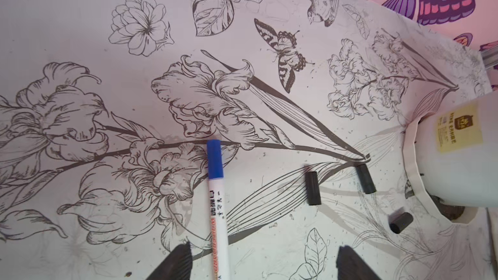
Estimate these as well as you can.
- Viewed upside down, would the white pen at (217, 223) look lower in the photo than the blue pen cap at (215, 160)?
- no
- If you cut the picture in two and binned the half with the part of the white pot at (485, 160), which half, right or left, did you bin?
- right
